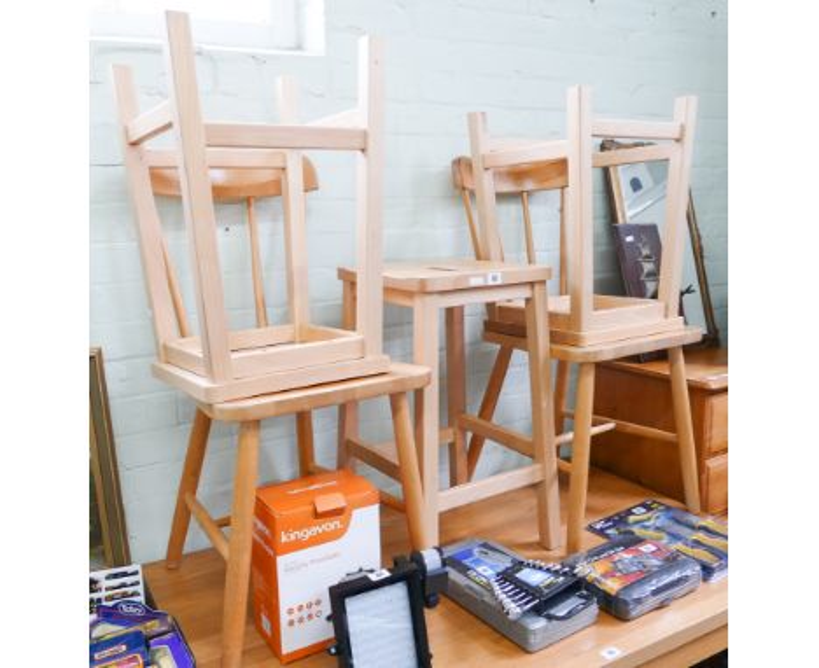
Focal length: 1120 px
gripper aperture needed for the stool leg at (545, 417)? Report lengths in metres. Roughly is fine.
0.03 m
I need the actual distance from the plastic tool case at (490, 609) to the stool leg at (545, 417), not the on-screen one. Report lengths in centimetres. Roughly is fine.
39 cm
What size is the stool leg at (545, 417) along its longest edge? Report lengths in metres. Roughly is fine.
0.51 m
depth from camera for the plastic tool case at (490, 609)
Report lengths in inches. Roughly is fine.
78 in
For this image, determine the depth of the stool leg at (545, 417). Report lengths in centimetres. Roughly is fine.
215 cm
